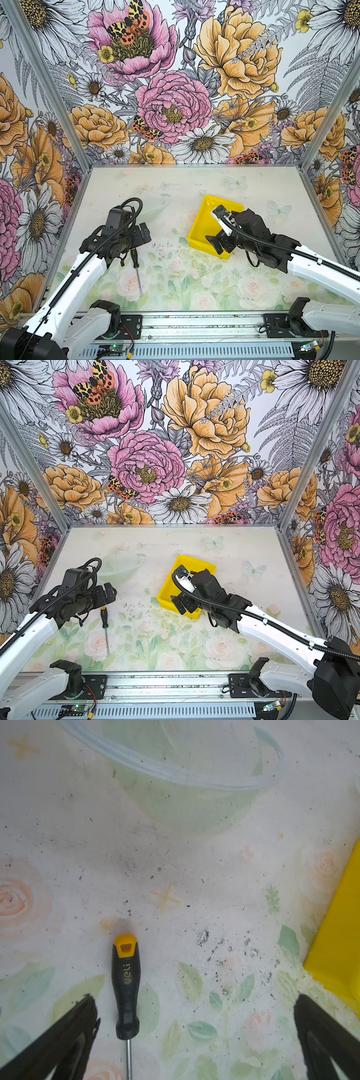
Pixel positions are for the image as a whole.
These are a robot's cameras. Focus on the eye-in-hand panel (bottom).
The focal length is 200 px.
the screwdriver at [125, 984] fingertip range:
113 mm
